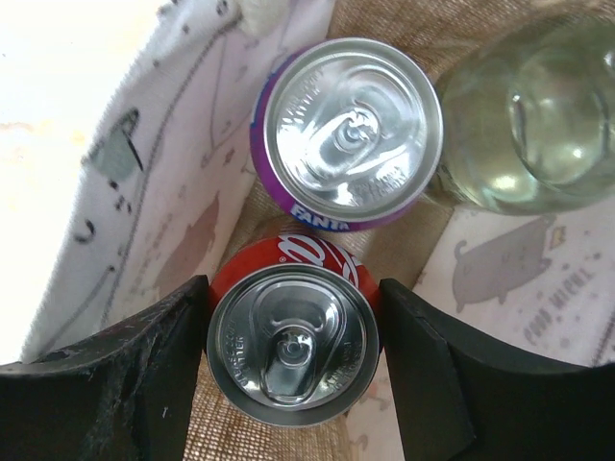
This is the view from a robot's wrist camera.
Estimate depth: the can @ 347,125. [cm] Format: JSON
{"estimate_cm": 11.4}

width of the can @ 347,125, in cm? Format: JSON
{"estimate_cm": 6.1}

